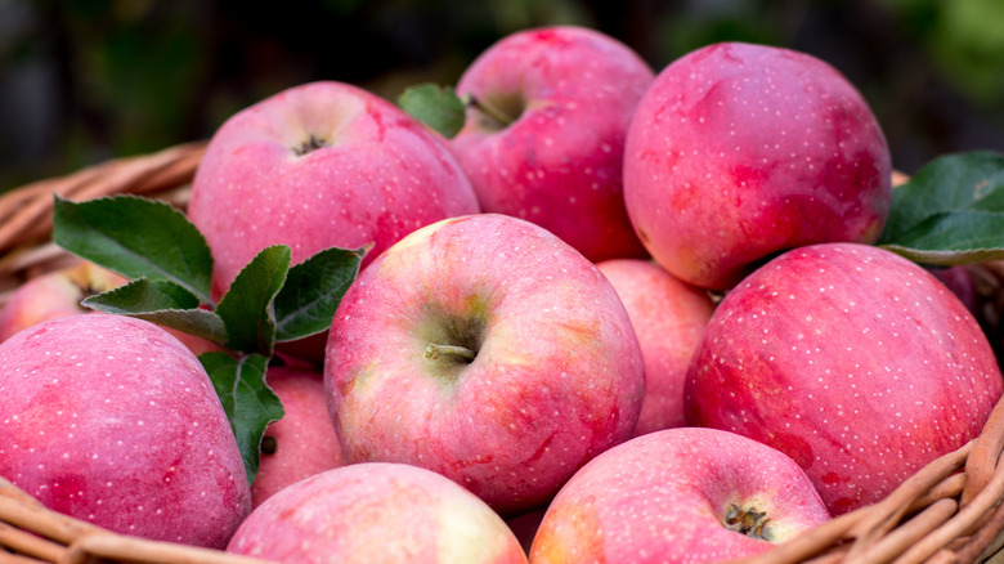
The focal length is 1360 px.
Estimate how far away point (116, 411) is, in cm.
30.2
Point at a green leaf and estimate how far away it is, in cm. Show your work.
Pixel: (135, 240)
Opposite edges: (53, 211), (211, 265)
Size in the image = sqrt((211 - 53)^2 + (265 - 211)^2) = 167 px
True size ≈ 4.7 cm
Distance from the camera = focal length * true size / size in the image = 1360 * 4.7 / 167 = 38.3 cm
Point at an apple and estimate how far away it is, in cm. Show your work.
Pixel: (484, 361)
Opposite edges: (330, 335), (644, 384)
Size in the image = sqrt((644 - 330)^2 + (384 - 335)^2) = 318 px
True size ≈ 7.5 cm
Distance from the camera = focal length * true size / size in the image = 1360 * 7.5 / 318 = 32.1 cm
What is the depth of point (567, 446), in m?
0.32
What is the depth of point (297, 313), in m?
0.37
